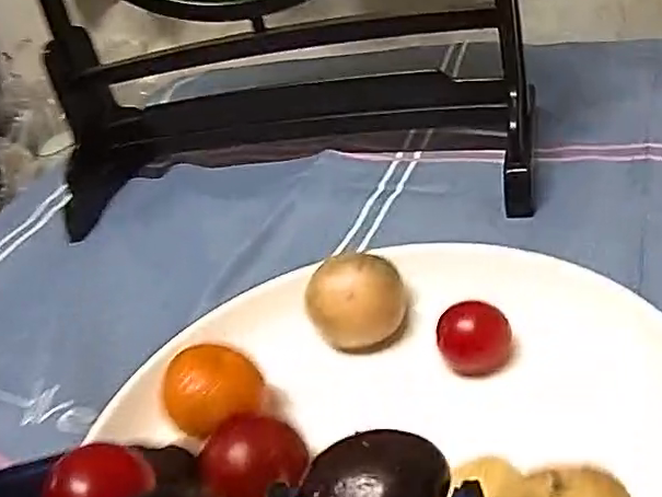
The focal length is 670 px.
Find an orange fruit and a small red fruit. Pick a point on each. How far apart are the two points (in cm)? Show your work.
Orange fruit: at (209, 381), depth ≈ 26.3 cm
Small red fruit: at (471, 332), depth ≈ 27.5 cm
Offset in the image plane ≈ 10.7 cm
Depth offset = 27.5 − 26.3 = 1.2 cm
Distance = √(offset in the image plane² + depth offset²) = √(10.7² + 1.2²) = 10.8 cm
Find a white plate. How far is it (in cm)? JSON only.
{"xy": [604, 381], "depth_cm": 26.0}
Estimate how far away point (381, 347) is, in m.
0.310
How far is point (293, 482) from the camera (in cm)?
23.6
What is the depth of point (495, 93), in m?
0.414
